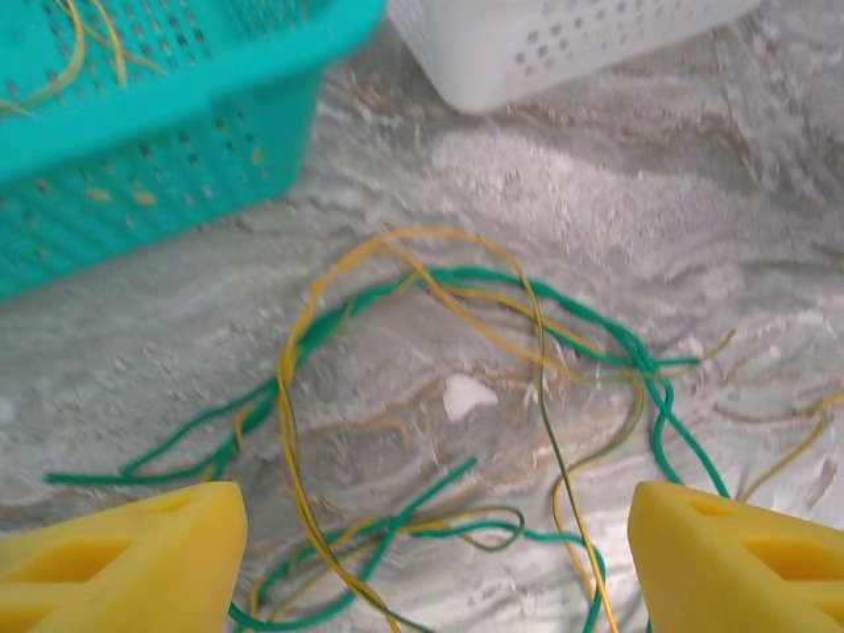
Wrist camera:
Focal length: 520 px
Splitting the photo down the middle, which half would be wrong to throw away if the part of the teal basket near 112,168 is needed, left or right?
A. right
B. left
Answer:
B
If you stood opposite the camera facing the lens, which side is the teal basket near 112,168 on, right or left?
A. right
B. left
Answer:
A
